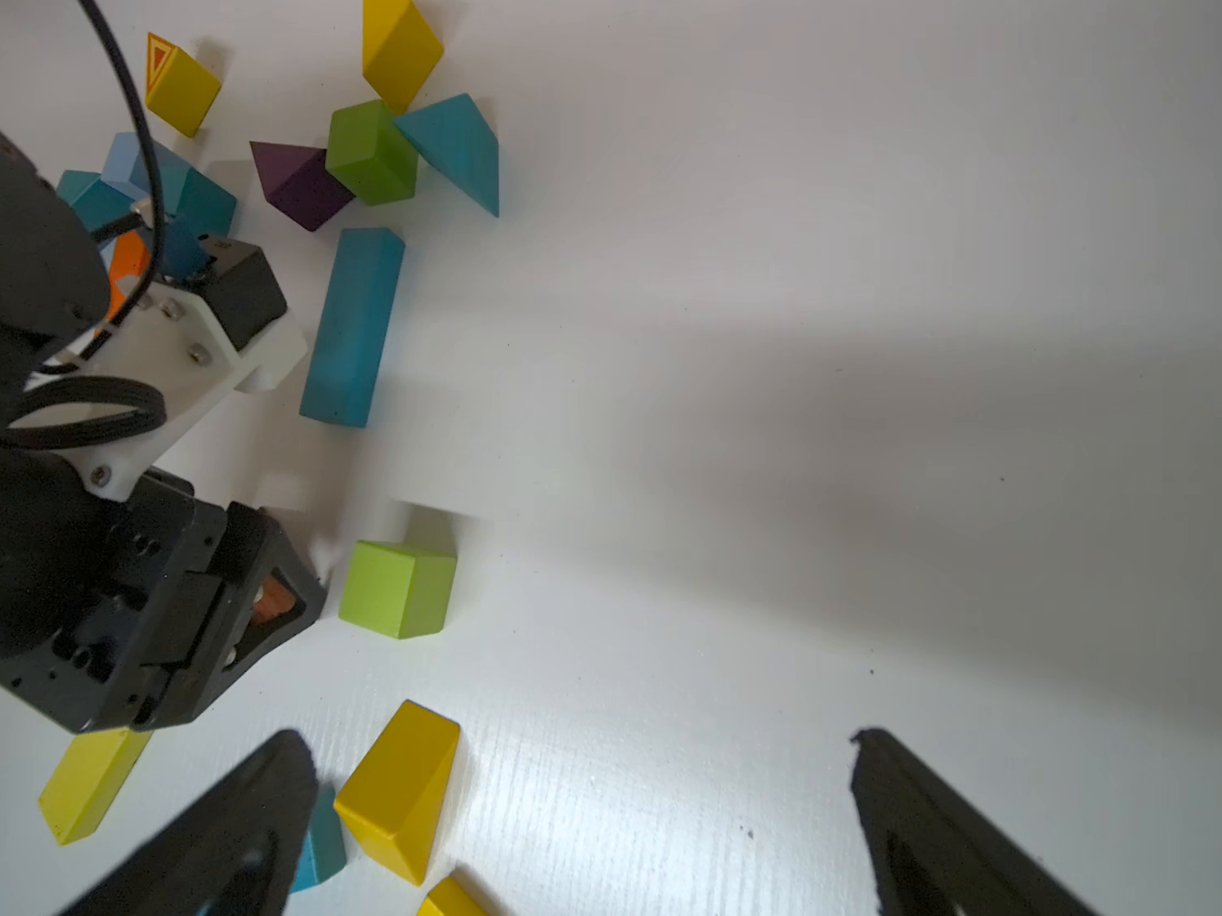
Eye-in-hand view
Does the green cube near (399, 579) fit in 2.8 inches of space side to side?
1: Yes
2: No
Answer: 1
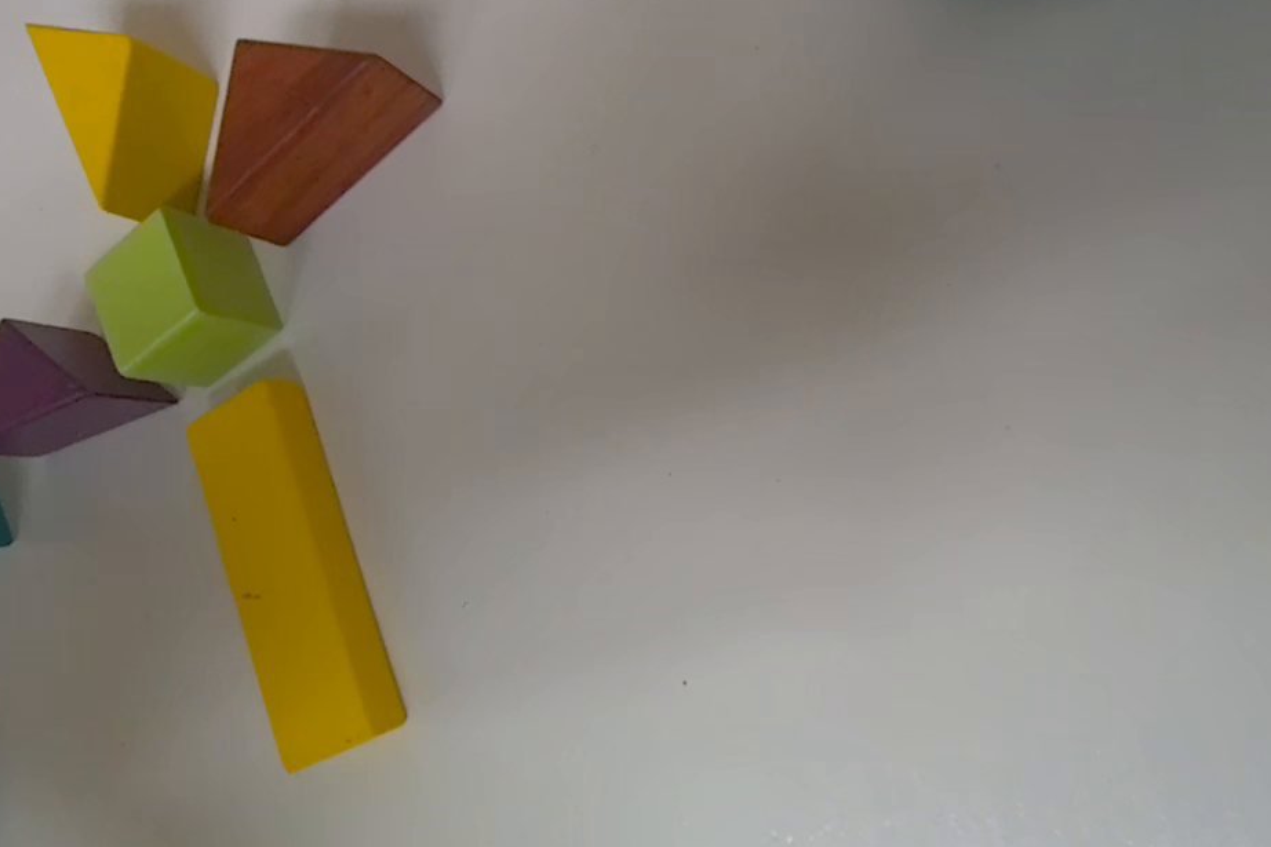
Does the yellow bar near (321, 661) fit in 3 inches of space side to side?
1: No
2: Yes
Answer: 2
